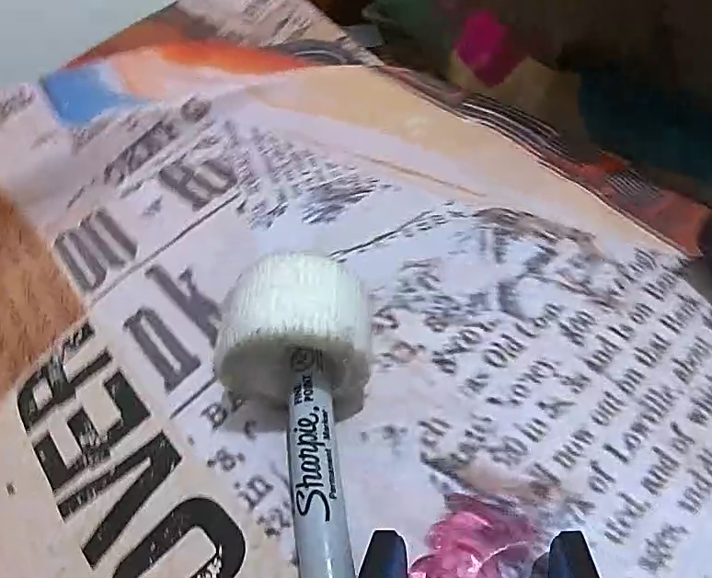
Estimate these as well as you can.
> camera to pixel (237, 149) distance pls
approximately 0.276 m
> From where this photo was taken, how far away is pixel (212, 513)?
approximately 0.144 m
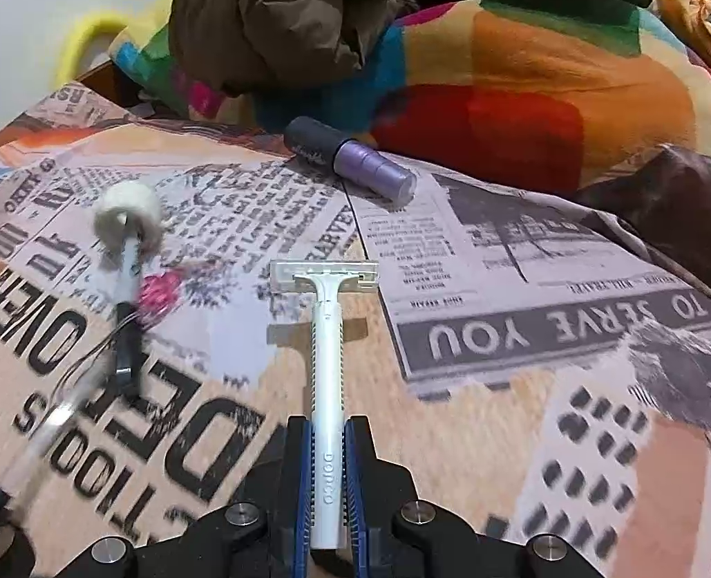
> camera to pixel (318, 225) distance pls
approximately 0.225 m
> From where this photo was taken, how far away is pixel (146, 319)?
approximately 0.188 m
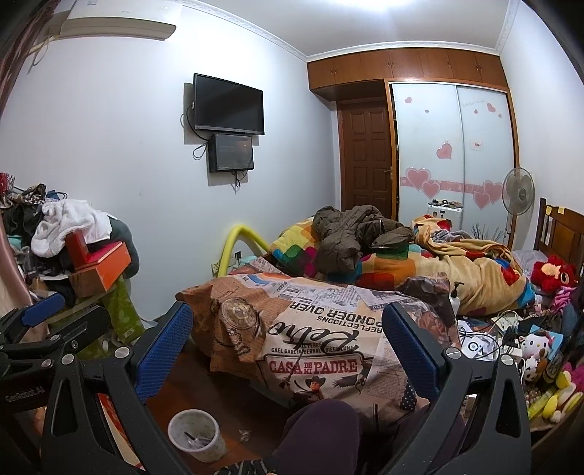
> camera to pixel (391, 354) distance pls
approximately 0.488 m
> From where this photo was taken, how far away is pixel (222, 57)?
approximately 1.349 m
